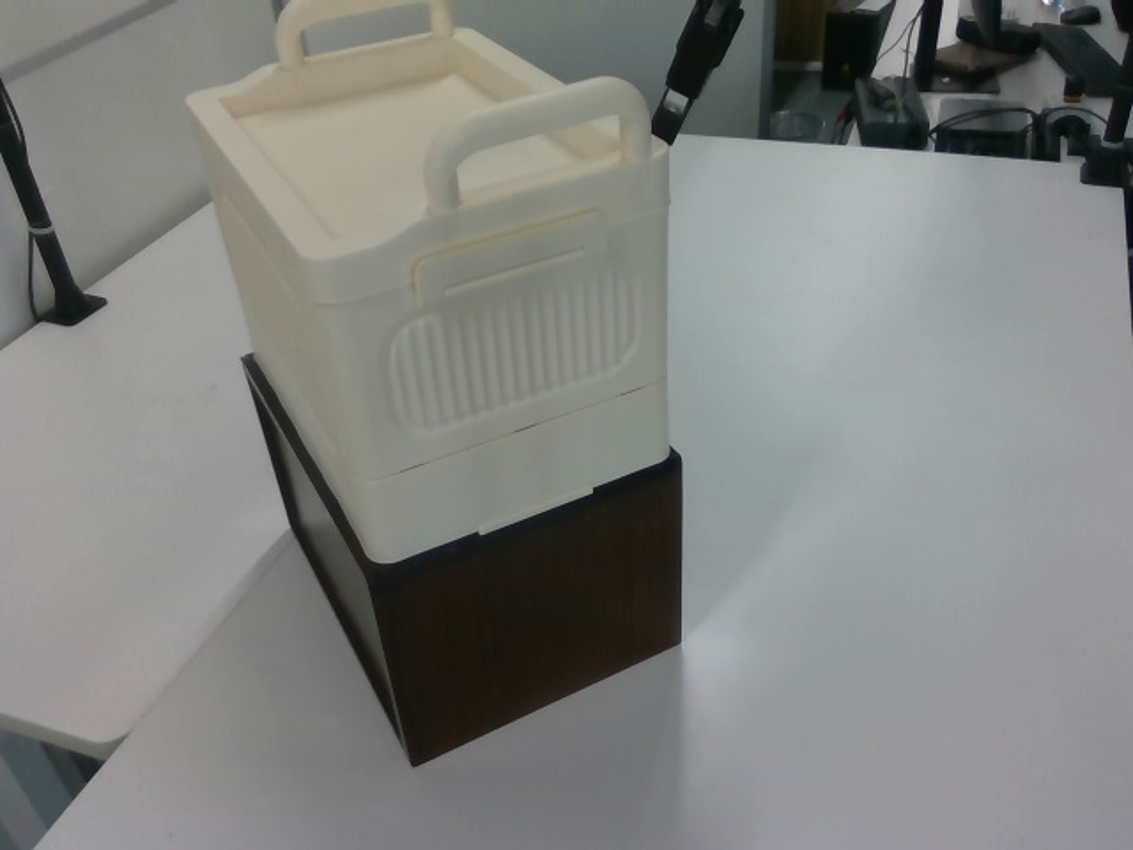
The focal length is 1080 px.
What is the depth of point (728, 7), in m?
0.75
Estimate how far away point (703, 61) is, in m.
0.76
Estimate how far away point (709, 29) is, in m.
0.74
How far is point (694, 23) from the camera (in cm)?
73.7
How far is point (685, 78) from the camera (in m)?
0.78
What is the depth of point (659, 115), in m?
0.81
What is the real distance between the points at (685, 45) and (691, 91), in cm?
4.9
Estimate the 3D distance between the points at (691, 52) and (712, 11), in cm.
3.0
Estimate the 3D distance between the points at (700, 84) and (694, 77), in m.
0.007
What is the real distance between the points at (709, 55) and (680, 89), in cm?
4.6
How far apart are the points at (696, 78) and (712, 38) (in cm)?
3.7
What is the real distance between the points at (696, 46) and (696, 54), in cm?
0.5
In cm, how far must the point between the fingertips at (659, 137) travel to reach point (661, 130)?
1.4
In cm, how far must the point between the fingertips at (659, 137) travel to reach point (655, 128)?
1.4
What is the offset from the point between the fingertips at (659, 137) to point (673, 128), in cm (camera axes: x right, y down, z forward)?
1.0, -0.4, -1.0
